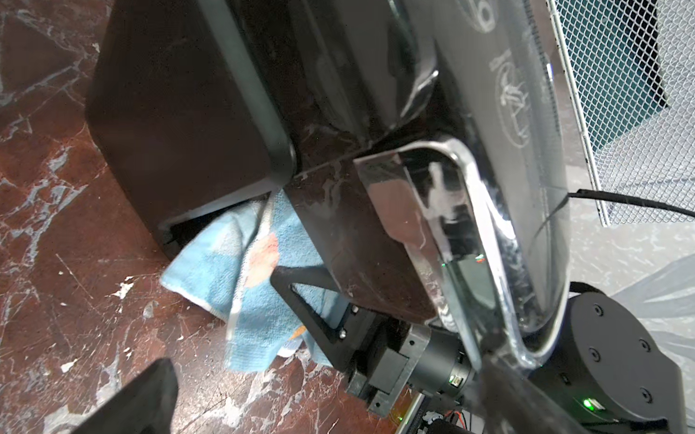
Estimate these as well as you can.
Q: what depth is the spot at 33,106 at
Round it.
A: 19 cm.
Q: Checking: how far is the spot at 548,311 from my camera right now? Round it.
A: 11 cm.
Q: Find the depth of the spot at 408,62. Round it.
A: 7 cm.
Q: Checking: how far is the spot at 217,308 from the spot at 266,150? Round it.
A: 17 cm.
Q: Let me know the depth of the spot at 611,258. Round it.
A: 50 cm.
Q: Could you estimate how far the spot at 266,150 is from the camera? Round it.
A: 10 cm.
